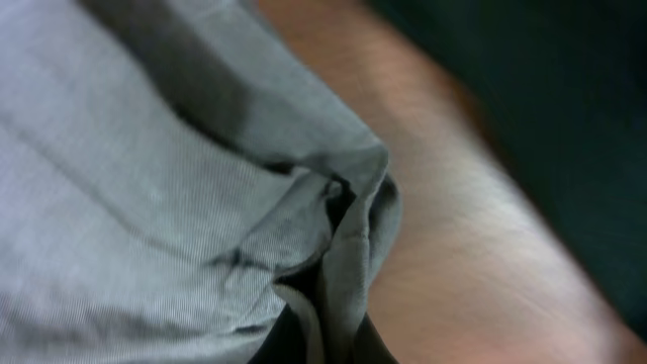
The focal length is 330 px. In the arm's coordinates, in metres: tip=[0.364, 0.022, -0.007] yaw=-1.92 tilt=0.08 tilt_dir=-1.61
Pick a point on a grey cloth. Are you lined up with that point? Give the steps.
Grey cloth: pixel (196, 185)
Where the gripper would land: (317, 280)
Error right in the picture ≈ -0.034 m
Error up in the picture ≈ 0.032 m
Picture right, in the arm's axes = (cos(yaw), sin(yaw)) = (cos(-1.92), sin(-1.92)) = (-0.342, -0.940)
Picture up, in the arm's axes = (-sin(yaw), cos(yaw)) = (0.940, -0.342)
Move = error right × picture right + error up × picture up = -0.034 × (-0.342, -0.940) + 0.032 × (0.940, -0.342) = (0.042, 0.021) m
Target = tip + move = (0.364, 0.022) + (0.042, 0.021) = (0.406, 0.043) m
Length of the move = √(0.042² + 0.021²) = 0.047 m
Lined up (within 0.02 m)? 0.047 ≥ 0.02, so no
